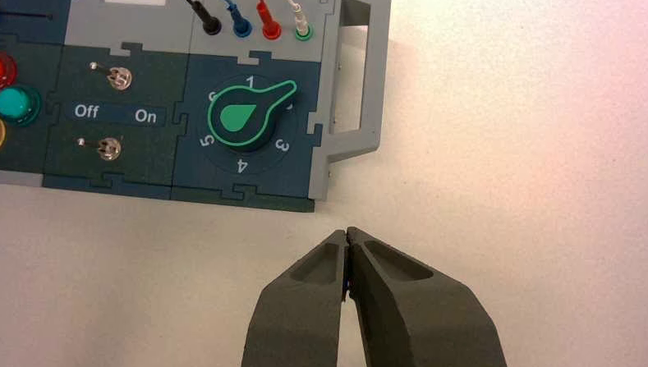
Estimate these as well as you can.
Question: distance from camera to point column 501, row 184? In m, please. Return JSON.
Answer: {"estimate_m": 0.271}

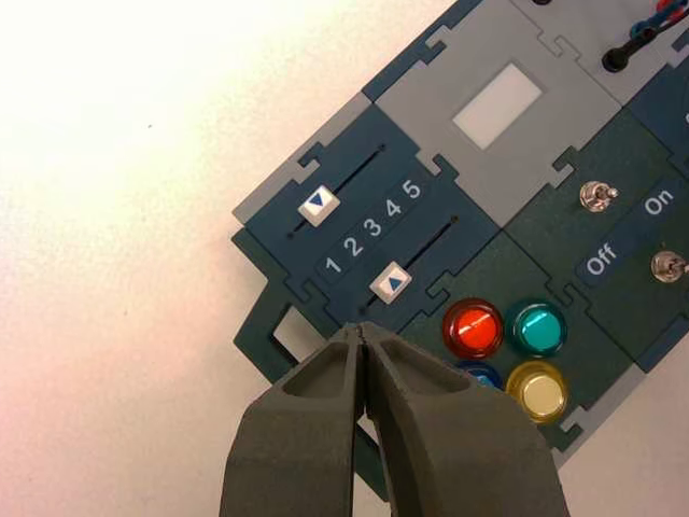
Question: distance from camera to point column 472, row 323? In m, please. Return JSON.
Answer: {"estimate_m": 0.244}

